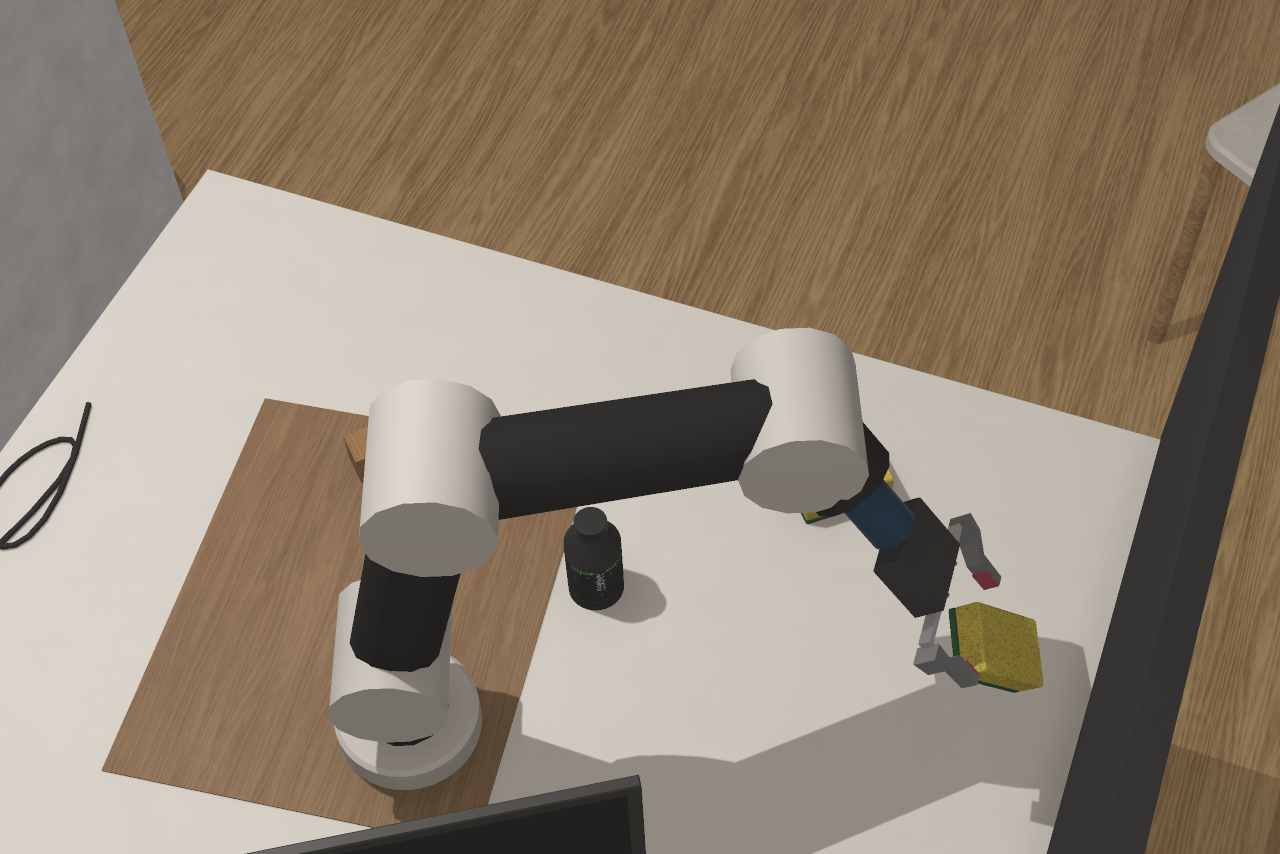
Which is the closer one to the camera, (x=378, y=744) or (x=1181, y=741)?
(x=378, y=744)

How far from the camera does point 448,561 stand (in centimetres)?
126.6

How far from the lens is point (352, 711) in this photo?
1.449 metres

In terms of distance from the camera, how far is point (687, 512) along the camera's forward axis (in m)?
1.715

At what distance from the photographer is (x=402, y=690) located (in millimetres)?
1422

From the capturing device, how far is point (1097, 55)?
131.17 inches

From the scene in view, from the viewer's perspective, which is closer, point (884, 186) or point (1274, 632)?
point (1274, 632)

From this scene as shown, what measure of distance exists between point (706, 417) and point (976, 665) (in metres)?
0.330

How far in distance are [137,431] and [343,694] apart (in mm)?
499

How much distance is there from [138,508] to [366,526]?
59.2cm

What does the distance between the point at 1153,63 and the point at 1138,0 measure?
17.6 cm

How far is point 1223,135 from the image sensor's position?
2.562 m

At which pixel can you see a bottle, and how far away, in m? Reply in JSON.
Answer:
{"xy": [593, 560], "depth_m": 1.589}

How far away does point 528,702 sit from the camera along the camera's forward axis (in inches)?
62.99

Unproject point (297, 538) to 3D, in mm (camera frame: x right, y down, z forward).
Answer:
(-329, 107, 1708)

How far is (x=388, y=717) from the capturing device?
145.9 centimetres

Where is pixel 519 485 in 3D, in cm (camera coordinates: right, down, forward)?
(-8.5, 4.1, 125.9)

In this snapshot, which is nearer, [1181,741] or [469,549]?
[469,549]
